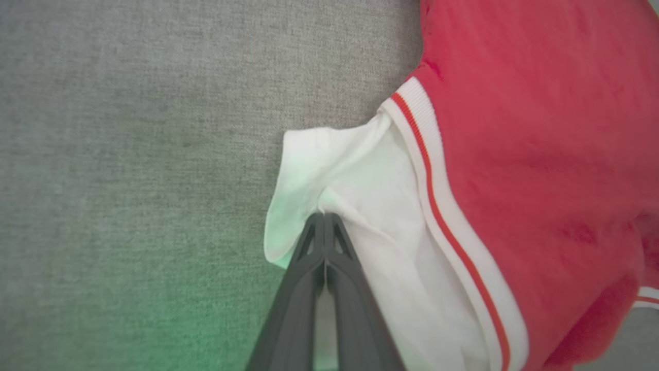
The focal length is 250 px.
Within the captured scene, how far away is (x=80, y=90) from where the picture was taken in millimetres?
89

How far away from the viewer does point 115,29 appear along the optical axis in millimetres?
95

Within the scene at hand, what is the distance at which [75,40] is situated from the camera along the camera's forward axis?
0.301 ft

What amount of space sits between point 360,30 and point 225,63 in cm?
6.3

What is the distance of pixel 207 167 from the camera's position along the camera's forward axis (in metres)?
0.095

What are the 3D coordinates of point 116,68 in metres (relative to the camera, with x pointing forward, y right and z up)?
(0.093, -0.081, 0.042)

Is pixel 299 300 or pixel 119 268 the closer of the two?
pixel 299 300

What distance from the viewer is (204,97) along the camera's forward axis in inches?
3.85

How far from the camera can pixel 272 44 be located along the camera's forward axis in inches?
4.23

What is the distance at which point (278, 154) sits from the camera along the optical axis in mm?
101

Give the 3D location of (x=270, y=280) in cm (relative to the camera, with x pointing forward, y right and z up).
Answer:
(9.5, -2.2, -3.9)

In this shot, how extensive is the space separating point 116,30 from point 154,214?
0.246 ft

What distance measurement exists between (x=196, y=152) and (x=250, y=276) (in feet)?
0.167

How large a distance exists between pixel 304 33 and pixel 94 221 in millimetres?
110

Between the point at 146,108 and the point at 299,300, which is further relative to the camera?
the point at 146,108

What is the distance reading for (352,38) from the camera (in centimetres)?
11.6

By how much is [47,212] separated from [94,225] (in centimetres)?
1.7

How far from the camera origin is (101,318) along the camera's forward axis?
0.082 meters

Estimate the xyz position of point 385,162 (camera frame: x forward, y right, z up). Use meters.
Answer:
(0.112, 0.025, 0.007)
